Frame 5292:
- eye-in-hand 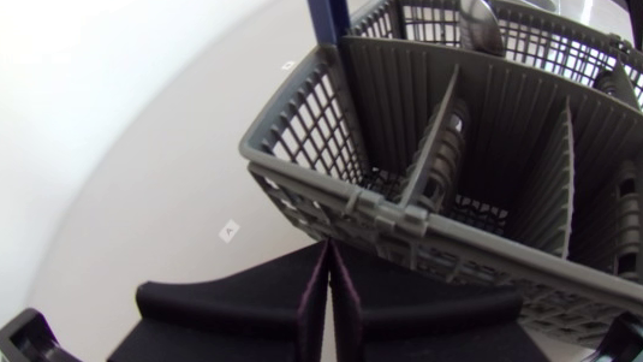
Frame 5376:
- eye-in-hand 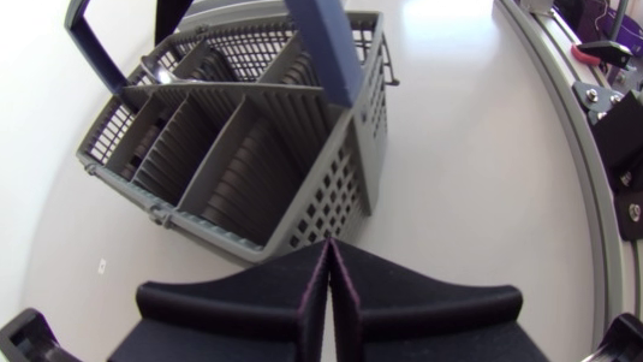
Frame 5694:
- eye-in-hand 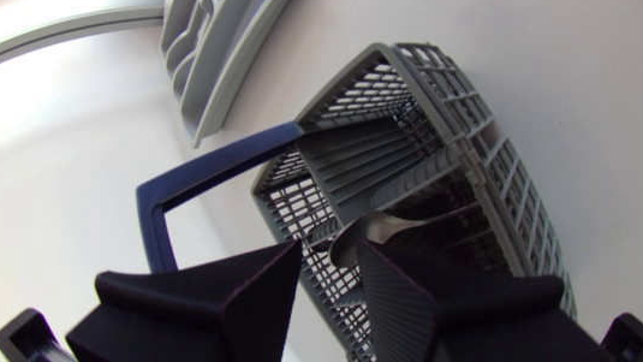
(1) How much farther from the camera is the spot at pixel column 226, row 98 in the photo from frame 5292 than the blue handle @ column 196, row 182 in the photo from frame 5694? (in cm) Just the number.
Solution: 24.4
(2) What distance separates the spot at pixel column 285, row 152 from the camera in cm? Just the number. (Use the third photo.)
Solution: 14.7
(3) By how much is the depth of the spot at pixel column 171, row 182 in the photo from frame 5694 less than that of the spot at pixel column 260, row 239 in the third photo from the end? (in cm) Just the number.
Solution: 11.6
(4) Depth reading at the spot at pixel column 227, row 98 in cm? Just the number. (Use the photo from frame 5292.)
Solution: 34.3
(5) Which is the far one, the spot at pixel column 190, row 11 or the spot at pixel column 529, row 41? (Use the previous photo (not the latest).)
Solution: spot at pixel column 190, row 11
